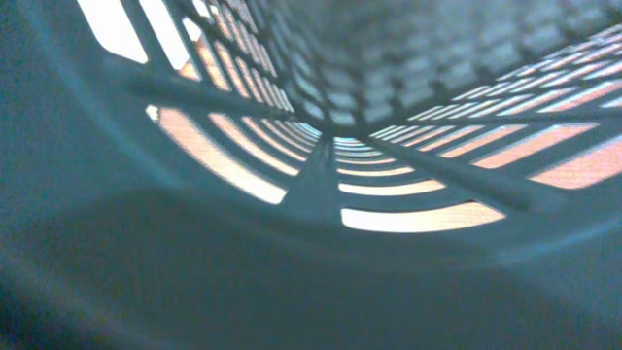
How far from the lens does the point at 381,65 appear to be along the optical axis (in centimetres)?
25.1

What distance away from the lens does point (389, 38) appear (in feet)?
0.81

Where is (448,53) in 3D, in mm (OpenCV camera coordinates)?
(107, -96, 248)

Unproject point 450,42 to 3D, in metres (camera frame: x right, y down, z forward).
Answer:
(0.108, -0.105, 0.247)

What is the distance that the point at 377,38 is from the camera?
248 millimetres

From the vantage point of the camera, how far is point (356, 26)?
0.25 meters

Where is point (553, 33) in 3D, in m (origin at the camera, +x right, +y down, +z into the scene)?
(0.189, -0.112, 0.245)

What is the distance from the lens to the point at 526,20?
24.5cm

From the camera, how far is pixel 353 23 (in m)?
0.25

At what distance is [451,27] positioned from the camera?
0.809ft

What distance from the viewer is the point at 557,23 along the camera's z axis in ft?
0.80

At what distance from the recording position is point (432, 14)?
24.6 cm
